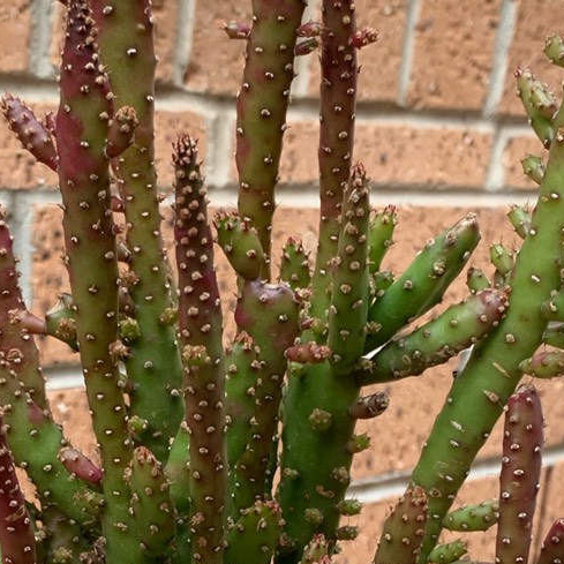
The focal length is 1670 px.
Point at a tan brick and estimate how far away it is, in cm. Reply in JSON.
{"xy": [397, 155], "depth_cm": 152.4}
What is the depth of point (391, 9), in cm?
147.2
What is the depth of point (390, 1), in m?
1.469
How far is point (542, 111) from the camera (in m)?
0.921
